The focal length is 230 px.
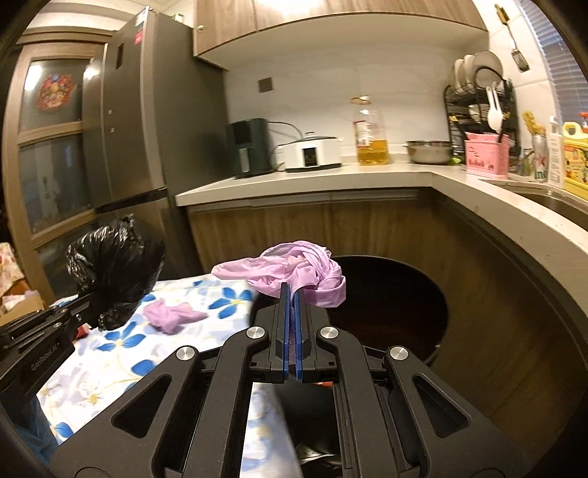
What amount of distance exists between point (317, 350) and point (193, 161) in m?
1.11

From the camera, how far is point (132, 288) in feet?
0.46

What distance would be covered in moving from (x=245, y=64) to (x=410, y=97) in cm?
102.5

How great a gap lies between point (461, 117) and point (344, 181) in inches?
33.95

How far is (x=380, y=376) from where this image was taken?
2.49 inches

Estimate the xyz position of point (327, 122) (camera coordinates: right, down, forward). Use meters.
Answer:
(0.204, -0.621, 1.134)

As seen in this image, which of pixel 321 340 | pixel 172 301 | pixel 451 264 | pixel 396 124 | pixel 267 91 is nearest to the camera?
pixel 321 340

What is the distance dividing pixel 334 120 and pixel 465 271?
1.03 metres

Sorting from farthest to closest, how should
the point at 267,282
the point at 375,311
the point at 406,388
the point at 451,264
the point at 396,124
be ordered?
the point at 396,124
the point at 451,264
the point at 375,311
the point at 267,282
the point at 406,388

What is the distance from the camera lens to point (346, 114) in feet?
3.58

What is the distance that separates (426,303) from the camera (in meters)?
0.24

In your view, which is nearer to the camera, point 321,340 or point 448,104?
point 321,340

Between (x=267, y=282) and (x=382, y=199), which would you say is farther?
(x=382, y=199)

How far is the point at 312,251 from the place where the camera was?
149 millimetres

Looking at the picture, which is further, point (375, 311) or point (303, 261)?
point (375, 311)

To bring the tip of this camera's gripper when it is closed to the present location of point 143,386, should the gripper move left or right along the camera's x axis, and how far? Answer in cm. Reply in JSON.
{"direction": "left", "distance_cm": 4.8}

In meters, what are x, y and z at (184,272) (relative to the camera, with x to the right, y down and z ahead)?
(-0.482, 0.174, 0.920)

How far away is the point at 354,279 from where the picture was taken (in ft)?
1.10

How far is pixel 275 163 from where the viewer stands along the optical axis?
1228mm

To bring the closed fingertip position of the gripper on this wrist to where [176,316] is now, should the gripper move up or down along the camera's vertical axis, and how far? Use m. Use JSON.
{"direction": "down", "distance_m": 0.101}

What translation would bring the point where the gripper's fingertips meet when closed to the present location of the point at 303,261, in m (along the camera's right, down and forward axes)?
(0.007, -0.019, 0.014)

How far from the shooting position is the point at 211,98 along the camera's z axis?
106.7 cm

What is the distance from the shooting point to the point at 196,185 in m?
1.00

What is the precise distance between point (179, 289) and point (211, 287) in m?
0.09

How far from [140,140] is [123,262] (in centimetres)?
83.8

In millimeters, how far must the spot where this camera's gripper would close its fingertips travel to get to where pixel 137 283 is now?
124

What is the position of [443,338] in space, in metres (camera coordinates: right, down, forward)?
(0.139, 0.095, 0.153)
